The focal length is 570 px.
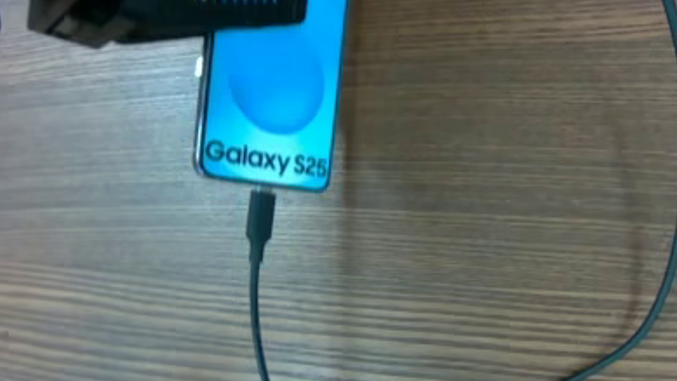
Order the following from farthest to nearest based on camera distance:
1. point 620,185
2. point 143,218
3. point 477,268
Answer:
point 143,218
point 477,268
point 620,185

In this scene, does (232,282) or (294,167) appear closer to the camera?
(294,167)

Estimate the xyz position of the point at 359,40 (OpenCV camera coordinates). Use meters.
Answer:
(0.012, -0.079, 0.305)

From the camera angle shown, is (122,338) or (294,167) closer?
(294,167)

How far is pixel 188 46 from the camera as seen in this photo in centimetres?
34.6

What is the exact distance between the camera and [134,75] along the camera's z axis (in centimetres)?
36.0

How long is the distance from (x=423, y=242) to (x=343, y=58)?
0.329ft

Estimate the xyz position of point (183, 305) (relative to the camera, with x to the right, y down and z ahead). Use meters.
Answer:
(-0.091, 0.068, 0.340)

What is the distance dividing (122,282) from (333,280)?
140 mm

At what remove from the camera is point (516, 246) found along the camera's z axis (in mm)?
269

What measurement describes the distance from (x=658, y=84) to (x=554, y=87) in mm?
46

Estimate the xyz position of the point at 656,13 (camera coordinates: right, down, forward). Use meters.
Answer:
(0.146, -0.081, 0.250)

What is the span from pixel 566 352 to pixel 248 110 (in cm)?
19.0

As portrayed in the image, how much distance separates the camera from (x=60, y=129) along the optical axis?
1.251 feet

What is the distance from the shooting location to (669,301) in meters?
0.242

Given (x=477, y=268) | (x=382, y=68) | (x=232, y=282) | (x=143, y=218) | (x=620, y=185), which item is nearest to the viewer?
(x=620, y=185)

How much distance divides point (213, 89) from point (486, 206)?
14.0 centimetres

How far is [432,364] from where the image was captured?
282 mm

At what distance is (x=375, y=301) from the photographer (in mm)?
295

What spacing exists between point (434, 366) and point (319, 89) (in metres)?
0.150

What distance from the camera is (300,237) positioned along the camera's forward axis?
0.313 meters

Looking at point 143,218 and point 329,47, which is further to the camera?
point 143,218

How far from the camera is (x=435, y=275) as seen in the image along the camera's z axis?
0.931 feet
